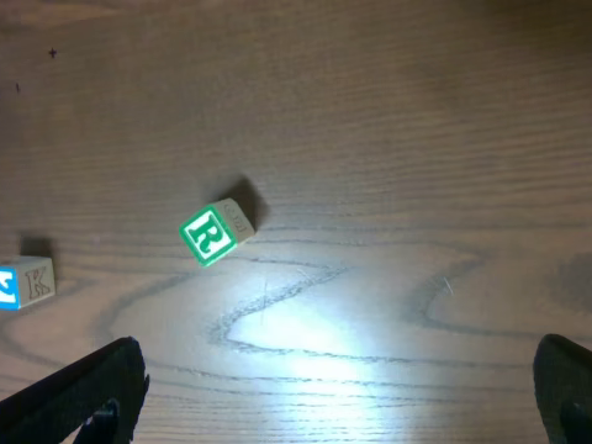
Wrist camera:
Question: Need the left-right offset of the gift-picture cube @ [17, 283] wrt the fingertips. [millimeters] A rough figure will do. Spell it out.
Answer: left two hundred sixteen millimetres

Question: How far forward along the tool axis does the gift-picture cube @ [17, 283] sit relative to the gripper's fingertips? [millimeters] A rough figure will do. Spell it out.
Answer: one hundred fifty-five millimetres

